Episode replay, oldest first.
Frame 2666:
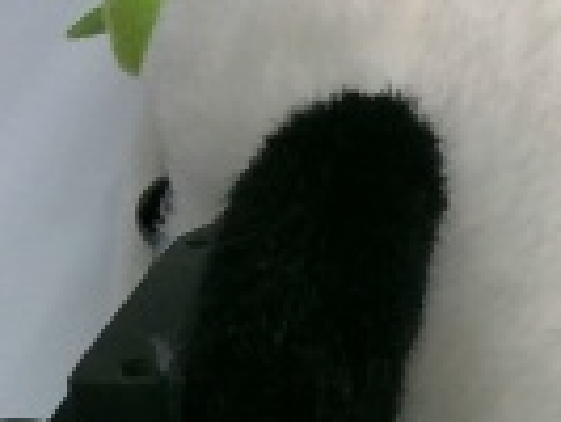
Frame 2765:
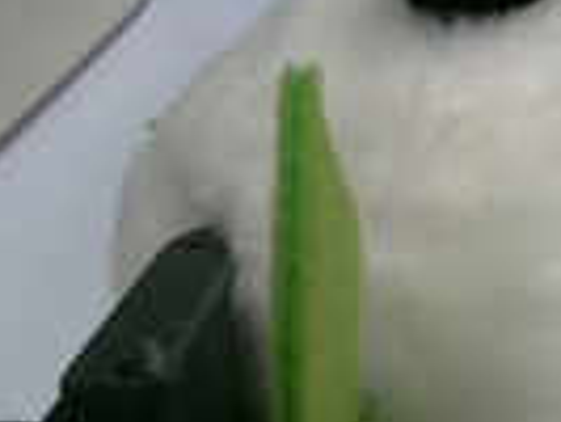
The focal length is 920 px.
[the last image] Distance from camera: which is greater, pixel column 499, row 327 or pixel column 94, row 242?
pixel column 94, row 242
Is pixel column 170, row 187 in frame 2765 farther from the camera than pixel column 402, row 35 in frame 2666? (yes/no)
Yes.
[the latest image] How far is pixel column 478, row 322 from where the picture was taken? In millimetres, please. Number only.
78
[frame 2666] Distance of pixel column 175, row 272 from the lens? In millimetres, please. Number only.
93
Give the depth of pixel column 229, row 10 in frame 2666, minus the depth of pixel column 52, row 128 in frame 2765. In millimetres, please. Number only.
-284
